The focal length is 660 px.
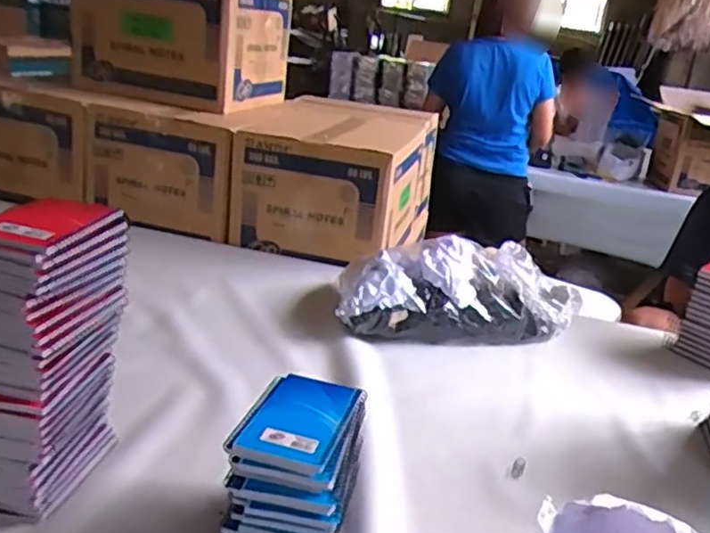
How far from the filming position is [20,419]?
61.1 cm

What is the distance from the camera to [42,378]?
0.60 meters

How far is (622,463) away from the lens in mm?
847

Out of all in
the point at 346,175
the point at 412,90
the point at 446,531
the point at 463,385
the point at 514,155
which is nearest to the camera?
the point at 446,531

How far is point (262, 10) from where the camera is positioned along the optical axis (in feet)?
5.46

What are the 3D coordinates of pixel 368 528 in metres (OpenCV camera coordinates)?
(0.014, 0.266, 0.679)

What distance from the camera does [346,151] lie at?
1387 millimetres

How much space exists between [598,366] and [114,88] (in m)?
1.29

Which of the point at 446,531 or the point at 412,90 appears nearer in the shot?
the point at 446,531

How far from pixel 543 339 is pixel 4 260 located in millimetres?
885

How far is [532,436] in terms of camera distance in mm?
893

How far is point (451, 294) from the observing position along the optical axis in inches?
44.40

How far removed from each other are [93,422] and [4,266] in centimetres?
23.7

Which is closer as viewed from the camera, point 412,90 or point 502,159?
point 502,159

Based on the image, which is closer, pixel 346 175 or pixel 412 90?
pixel 346 175

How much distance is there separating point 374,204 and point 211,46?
0.57 metres

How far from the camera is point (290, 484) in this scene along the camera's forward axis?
22.78 inches

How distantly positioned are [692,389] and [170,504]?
32.41 inches

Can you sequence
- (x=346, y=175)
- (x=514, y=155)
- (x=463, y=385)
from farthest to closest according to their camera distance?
1. (x=514, y=155)
2. (x=346, y=175)
3. (x=463, y=385)

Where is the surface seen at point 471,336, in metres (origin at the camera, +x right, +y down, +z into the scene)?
(0.197, 0.118, 1.114)

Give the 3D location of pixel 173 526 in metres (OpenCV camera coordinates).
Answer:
(-0.179, 0.257, 0.667)

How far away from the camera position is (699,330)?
1174 mm

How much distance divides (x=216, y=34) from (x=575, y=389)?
1.12 metres
